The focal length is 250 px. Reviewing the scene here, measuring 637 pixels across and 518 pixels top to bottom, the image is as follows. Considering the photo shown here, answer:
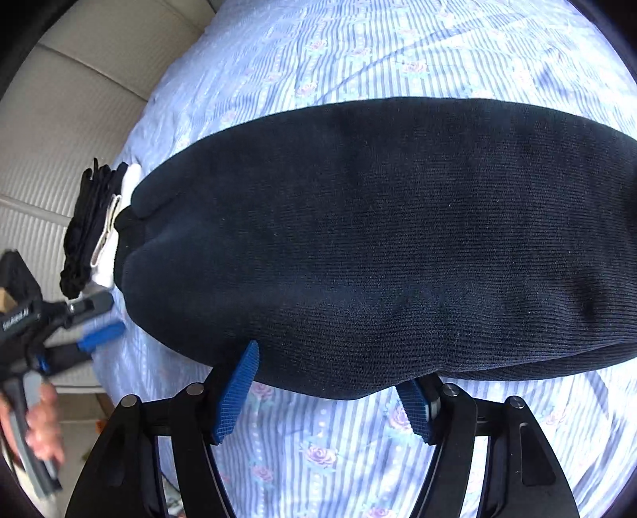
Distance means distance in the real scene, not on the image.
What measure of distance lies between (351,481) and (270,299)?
130 millimetres

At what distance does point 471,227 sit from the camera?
0.09 m

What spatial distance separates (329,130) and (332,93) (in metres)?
0.08

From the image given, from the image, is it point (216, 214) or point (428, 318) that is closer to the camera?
point (428, 318)

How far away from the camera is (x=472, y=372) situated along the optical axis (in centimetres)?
9.8

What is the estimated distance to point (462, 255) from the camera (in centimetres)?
9.1

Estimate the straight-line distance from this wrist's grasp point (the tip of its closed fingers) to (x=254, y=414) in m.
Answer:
0.09

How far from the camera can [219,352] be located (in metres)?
0.12

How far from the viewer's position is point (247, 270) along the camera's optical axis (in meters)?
0.13

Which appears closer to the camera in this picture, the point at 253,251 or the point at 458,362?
the point at 458,362

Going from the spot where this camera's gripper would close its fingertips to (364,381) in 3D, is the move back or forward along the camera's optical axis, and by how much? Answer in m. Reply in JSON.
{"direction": "back", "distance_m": 0.039}

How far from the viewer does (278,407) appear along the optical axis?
0.473 feet

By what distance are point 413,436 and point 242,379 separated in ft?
0.33

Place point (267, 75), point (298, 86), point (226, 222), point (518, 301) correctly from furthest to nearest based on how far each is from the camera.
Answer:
point (267, 75) > point (298, 86) > point (226, 222) > point (518, 301)

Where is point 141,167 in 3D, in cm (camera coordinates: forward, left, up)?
(34.6, 35.3, 20.5)

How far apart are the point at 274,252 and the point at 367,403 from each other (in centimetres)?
9.9

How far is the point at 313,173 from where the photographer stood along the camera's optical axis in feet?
0.42

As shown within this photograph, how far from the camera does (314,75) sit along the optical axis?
181mm

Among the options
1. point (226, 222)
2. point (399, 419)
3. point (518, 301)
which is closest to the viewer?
point (518, 301)

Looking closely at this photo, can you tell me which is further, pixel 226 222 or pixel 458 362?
pixel 226 222

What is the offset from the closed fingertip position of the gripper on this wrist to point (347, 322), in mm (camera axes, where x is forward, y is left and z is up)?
(-30, -9, 16)

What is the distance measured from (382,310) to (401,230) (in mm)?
36

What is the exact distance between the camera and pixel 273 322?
0.363ft

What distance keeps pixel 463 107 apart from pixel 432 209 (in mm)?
68

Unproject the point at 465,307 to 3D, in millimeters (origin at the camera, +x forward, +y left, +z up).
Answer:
(84, -56, -14)

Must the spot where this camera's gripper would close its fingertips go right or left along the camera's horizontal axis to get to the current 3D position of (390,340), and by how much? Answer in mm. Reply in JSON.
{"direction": "right", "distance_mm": 25}

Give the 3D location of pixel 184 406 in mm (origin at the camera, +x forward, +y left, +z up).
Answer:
(61, 44, -43)
